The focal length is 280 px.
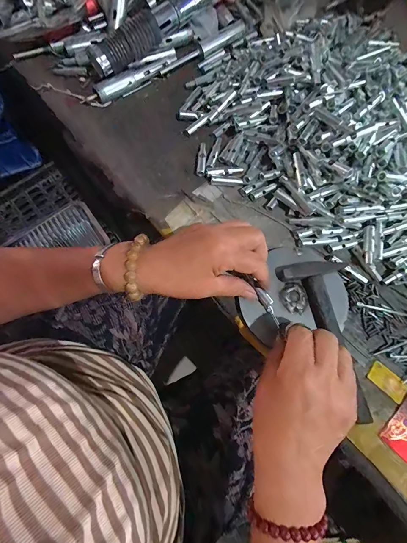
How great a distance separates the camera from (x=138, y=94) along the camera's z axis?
42.4 cm

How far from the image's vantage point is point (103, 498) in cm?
22.5

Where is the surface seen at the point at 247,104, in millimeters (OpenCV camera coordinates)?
(61, -230, 388)

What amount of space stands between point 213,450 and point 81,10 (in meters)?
0.637

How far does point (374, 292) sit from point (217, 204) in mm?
222

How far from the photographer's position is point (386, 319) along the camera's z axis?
33.4cm

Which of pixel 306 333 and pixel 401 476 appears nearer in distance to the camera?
pixel 306 333

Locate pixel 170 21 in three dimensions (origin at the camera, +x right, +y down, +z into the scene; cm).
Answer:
(-4.7, -36.1, 40.6)

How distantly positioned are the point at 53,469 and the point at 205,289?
19.5 cm

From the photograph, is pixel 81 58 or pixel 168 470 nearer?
pixel 168 470

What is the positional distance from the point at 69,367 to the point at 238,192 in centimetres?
31.9

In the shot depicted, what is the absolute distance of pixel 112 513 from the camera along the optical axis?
22.3cm

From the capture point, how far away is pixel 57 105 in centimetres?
41.6

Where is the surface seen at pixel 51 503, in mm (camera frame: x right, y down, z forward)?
(-110, 168, 204)

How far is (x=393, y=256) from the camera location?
35.1 cm

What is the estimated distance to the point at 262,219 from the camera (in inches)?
14.55

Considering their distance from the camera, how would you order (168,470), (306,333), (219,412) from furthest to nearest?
1. (219,412)
2. (168,470)
3. (306,333)

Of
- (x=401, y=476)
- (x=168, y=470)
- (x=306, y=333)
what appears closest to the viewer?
(x=306, y=333)

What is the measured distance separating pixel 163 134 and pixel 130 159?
6.2cm

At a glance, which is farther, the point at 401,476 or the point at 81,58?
the point at 81,58

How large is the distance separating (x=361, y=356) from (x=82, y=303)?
39.1 cm

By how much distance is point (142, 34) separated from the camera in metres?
0.392

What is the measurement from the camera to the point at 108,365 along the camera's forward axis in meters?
0.397
